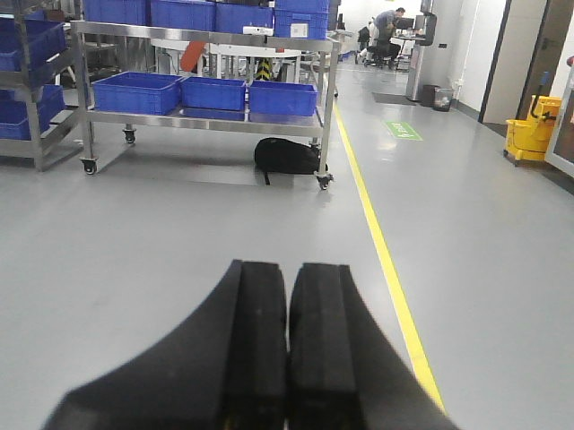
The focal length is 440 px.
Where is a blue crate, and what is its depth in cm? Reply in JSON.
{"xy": [130, 91], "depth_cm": 252.8}
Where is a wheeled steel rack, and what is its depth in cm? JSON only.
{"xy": [316, 127], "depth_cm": 255.0}
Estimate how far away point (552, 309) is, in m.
1.712
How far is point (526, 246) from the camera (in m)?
2.200
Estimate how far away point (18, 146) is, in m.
2.533
